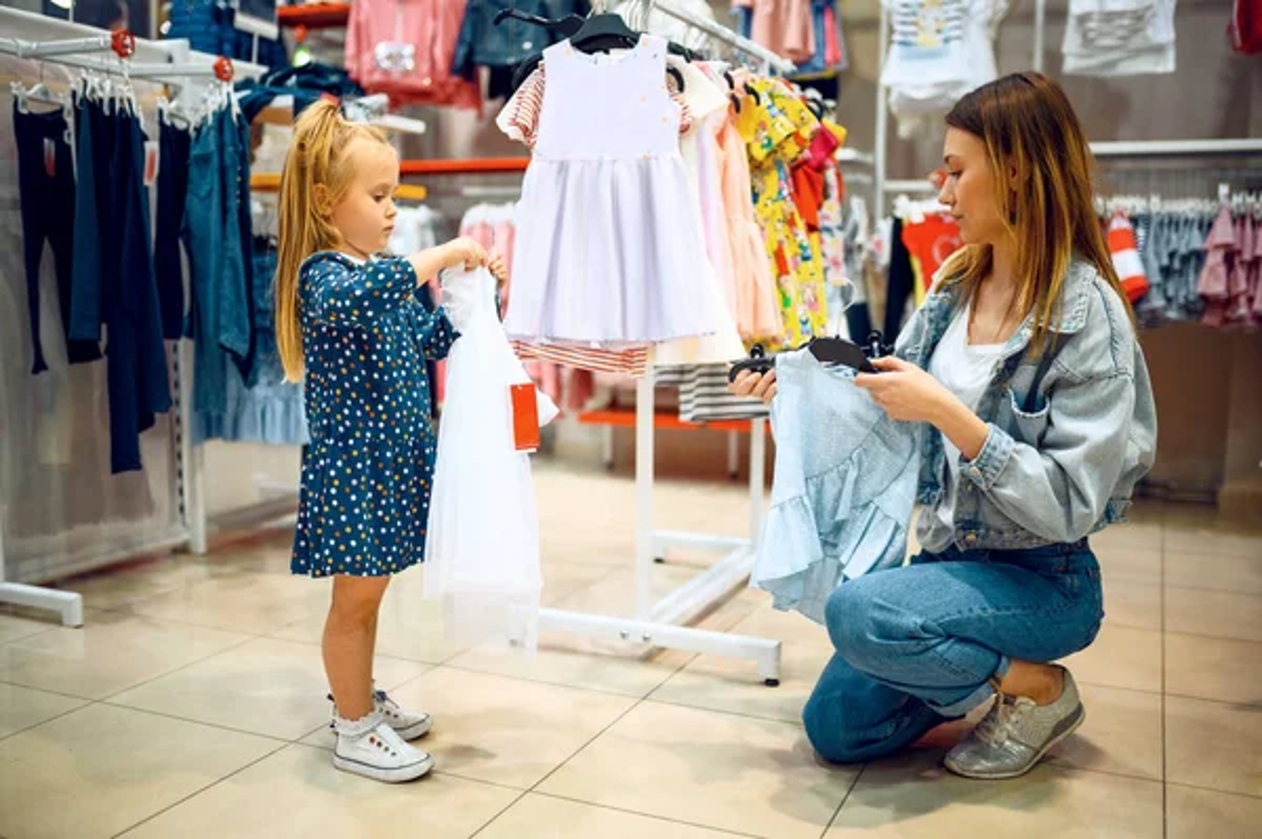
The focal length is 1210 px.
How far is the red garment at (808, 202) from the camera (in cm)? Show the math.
Edge pixels: (806, 166), (810, 231)
Real size ≈ 19.9 cm
Size in pixels = √((810 - 806)² + (231 - 166)²) = 65 px
Distance = focal length · real size / size in pixels = 1210 · 19.9 / 65 = 370.4 cm
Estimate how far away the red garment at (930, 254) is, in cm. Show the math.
Edge pixels: (904, 220), (931, 283)
Real size ≈ 27.8 cm
Size in pixels = √((931 - 904)² + (283 - 220)²) = 69 px
Distance = focal length · real size / size in pixels = 1210 · 27.8 / 69 = 487.5 cm
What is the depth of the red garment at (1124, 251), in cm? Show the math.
Edge pixels: (1114, 212), (1138, 300)
Real size ≈ 35.8 cm
Size in pixels = √((1138 - 1114)² + (300 - 212)²) = 91 px
Distance = focal length · real size / size in pixels = 1210 · 35.8 / 91 = 476.0 cm
